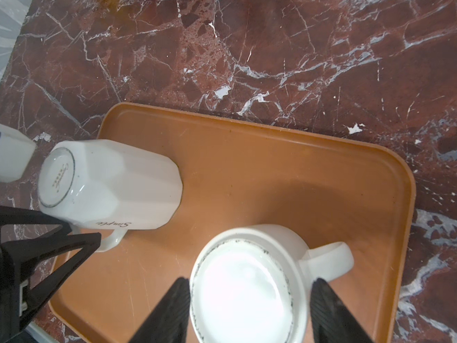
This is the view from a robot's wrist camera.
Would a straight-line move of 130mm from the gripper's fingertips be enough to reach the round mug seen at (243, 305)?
yep
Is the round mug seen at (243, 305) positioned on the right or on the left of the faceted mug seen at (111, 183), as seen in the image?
right
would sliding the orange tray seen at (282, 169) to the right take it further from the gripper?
yep
